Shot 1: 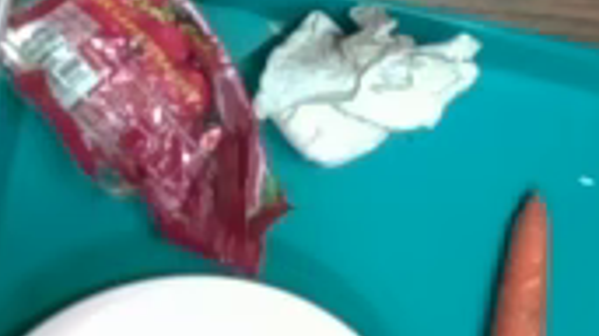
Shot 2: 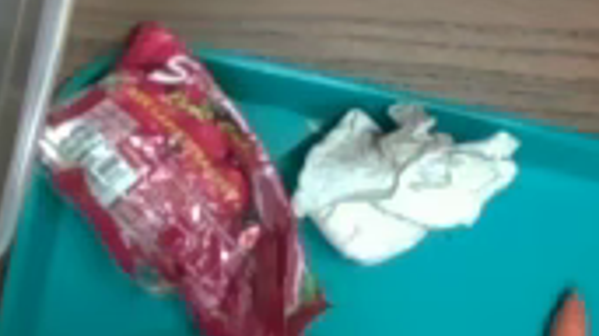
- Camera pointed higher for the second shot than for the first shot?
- Yes.
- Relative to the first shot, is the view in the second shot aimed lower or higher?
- Higher.
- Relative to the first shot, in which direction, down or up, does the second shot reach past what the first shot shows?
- Up.
